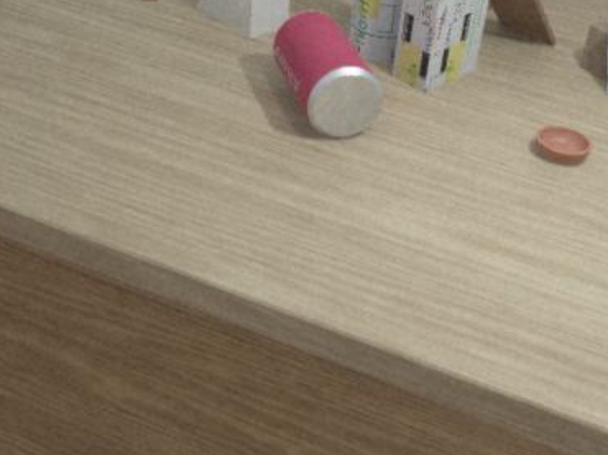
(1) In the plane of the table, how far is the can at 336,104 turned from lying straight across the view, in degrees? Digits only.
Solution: 74
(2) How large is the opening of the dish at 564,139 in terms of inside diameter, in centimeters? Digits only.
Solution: 4.4
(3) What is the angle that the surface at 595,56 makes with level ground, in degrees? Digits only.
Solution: 90
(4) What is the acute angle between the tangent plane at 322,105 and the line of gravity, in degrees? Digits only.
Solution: 0
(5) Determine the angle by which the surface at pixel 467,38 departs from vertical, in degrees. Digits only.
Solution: 0
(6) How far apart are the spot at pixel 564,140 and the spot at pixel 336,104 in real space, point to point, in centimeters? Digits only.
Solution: 21.4
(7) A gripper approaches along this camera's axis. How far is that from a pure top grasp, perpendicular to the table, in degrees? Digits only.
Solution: 56
